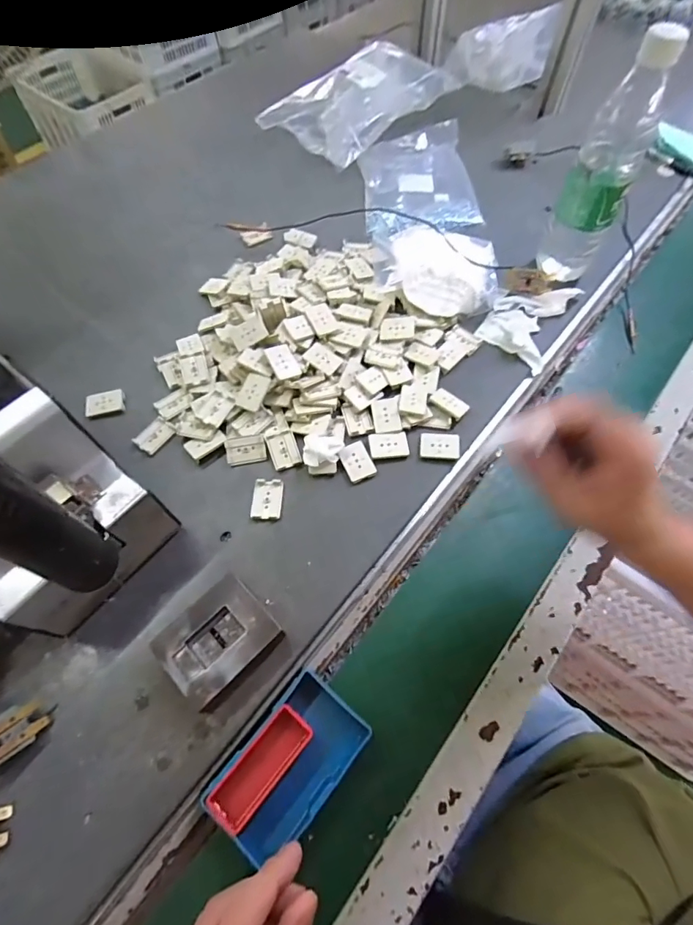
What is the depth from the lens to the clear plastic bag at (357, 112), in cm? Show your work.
Opposite edges: (256, 121), (459, 84)
Actual size across the line of sight: about 31.8 cm
Apparent size = sqrt((459 - 256)^2 + (121 - 84)^2) = 206 px
Focal length: about 450 px
Distance from the camera = focal length * actual size / apparent size = 450 * 31.8 / 206 = 69.5 cm
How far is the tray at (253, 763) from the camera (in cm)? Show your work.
Opposite edges: (301, 717), (217, 823)
Actual size across the line of sight: about 10.2 cm
Apparent size = sqrt((301 - 217)^2 + (823 - 717)^2) = 135 px
Distance from the camera = focal length * actual size / apparent size = 450 * 10.2 / 135 = 34.0 cm
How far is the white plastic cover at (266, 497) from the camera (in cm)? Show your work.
Opposite edges: (264, 478), (264, 521)
Actual size across the line of sight: about 4.0 cm
Apparent size = 521 - 478 = 43 px
Distance from the camera = focal length * actual size / apparent size = 450 * 4.0 / 43 = 41.9 cm
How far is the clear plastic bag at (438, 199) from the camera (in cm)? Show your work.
Opposite edges: (400, 136), (452, 317)
Actual size across the line of sight: about 24.6 cm
Apparent size = sqrt((452 - 400)^2 + (317 - 136)^2) = 188 px
Distance from the camera = focal length * actual size / apparent size = 450 * 24.6 / 188 = 58.9 cm
